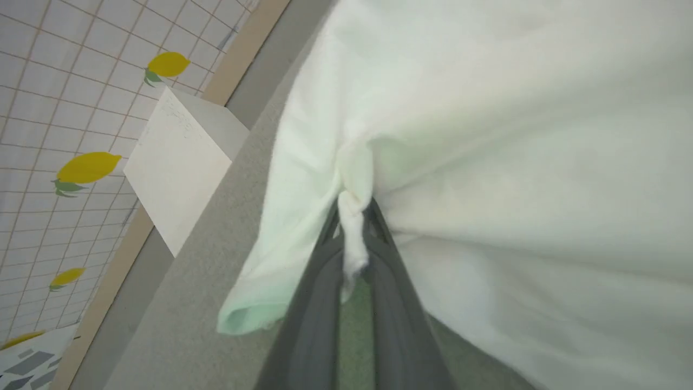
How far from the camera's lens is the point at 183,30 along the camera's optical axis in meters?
0.484

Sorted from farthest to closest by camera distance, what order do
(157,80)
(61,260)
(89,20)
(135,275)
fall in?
(135,275), (61,260), (157,80), (89,20)

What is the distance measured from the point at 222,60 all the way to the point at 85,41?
0.234 metres

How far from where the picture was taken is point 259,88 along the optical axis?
0.630 meters

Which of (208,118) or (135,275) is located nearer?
(208,118)

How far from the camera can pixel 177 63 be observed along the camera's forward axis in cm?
51.5

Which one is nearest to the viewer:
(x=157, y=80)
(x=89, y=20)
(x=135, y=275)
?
(x=89, y=20)

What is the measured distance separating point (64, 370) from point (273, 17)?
134.1cm

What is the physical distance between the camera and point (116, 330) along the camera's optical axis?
817 mm

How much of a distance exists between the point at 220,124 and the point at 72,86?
23.4 centimetres

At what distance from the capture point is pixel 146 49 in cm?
46.3

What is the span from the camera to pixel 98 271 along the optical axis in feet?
2.309

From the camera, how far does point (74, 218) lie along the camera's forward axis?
0.564 m

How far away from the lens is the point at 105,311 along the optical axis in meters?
0.826

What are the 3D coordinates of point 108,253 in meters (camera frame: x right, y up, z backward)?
(-0.628, -0.183, -0.692)

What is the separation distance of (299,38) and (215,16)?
0.557 feet

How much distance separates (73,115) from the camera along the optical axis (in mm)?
445

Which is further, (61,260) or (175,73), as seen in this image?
(61,260)

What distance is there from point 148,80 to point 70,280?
1.898 feet

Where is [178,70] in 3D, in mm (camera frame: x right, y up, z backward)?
(-330, 230, -526)

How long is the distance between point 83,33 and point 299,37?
37.3cm

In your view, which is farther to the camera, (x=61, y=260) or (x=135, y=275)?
(x=135, y=275)

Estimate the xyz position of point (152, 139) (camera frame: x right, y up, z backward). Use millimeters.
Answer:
(-390, 94, -538)
